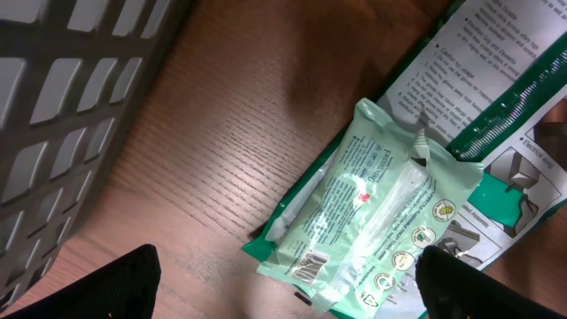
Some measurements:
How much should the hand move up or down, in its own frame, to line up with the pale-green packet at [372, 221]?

3.3 cm down

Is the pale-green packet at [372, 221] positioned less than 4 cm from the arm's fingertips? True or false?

False

